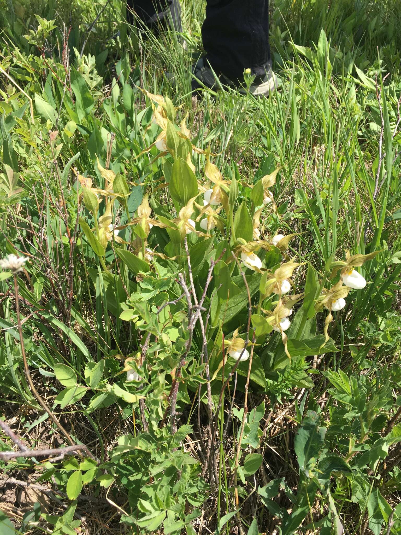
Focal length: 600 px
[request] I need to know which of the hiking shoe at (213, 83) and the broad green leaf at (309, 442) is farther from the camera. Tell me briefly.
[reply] The farther one is the hiking shoe.
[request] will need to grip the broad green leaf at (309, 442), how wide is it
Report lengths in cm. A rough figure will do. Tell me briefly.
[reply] 4 centimeters wide.
